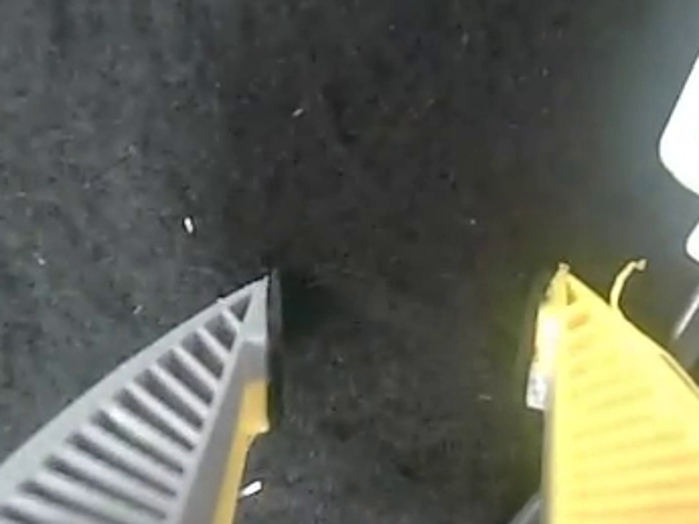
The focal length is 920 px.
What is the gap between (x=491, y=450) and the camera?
13.6 cm

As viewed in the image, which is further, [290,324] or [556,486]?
[290,324]

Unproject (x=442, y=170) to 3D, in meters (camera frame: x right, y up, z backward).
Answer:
(0.012, 0.012, -0.121)

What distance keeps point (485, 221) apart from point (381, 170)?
0.02 metres

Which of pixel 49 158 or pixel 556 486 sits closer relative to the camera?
pixel 556 486

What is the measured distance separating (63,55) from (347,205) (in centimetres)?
4.1

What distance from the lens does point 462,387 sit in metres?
0.13

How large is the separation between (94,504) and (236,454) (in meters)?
0.02

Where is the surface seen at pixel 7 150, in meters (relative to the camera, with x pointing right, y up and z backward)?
(-0.044, 0.014, -0.119)

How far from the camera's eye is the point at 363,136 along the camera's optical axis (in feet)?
0.39

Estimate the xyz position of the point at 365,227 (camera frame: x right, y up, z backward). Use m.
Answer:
(0.002, 0.005, -0.124)

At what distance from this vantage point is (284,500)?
5.49 inches

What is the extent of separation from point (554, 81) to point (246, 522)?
78mm

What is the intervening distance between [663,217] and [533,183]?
1.8 centimetres

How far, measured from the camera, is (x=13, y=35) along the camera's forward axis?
11.4 centimetres

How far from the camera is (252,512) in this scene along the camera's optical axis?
140 millimetres

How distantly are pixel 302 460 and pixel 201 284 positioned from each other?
1.21 inches

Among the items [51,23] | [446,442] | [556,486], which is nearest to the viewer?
[556,486]

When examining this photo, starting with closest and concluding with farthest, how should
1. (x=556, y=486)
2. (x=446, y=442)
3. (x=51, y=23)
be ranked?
(x=556, y=486) → (x=51, y=23) → (x=446, y=442)

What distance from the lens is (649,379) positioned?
0.10 meters

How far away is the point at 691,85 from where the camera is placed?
0.377ft

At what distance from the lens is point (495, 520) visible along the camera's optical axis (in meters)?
0.14

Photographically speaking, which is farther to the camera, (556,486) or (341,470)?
(341,470)
